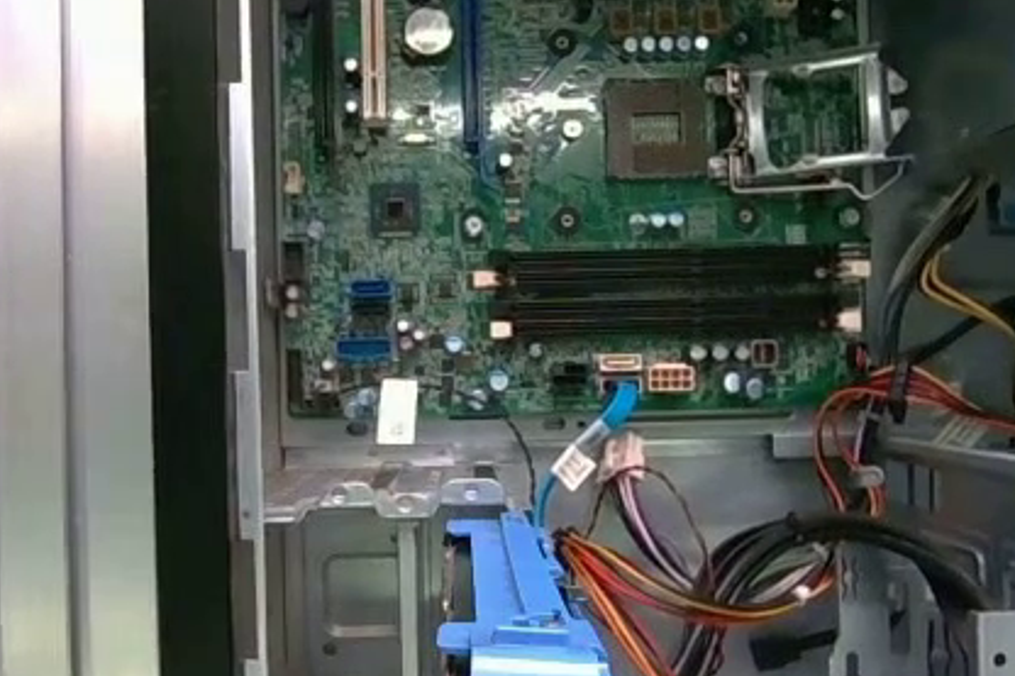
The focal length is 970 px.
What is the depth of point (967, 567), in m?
0.318
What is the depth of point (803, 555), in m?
0.372
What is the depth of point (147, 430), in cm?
42.3
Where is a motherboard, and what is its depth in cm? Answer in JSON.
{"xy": [523, 35], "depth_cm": 40.3}
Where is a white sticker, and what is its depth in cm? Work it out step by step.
Pixel: (398, 394)
Opposite edges: (395, 443), (399, 379)
Span in the image = √((399 - 395)² + (443 - 379)²) = 64 px
Real span ≈ 2.3 cm
Distance = focal length · real span / span in the image = 970 · 2.3 / 64 = 34.9 cm
